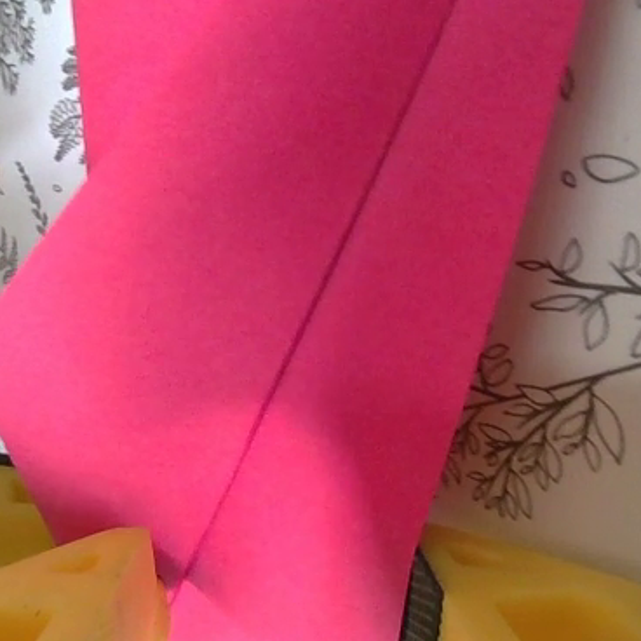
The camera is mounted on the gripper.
- Does the hand's line of travel pass the paper at (213, 356) at a distance of 0.01 m or less? Answer yes or no.
- No.
